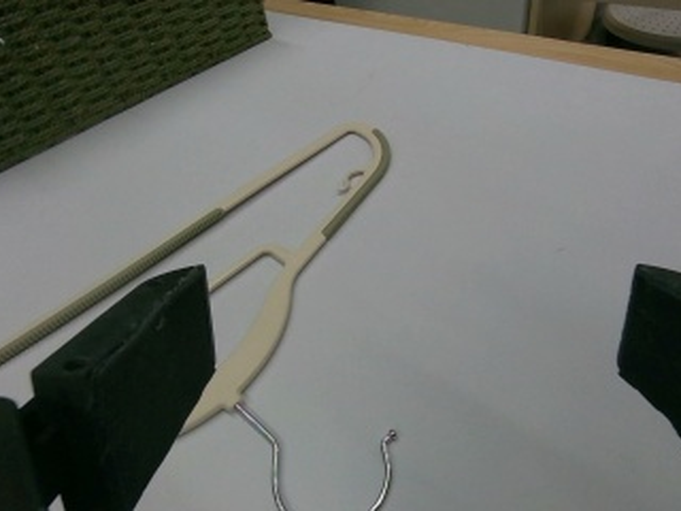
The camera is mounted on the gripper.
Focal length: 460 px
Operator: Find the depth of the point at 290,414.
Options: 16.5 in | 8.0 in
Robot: 8.0 in
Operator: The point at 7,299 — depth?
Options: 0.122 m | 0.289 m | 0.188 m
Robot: 0.289 m
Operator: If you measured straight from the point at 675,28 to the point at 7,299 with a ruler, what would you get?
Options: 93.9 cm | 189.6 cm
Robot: 189.6 cm
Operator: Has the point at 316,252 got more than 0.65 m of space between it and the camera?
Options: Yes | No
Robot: No
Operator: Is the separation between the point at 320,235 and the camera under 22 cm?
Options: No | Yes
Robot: No
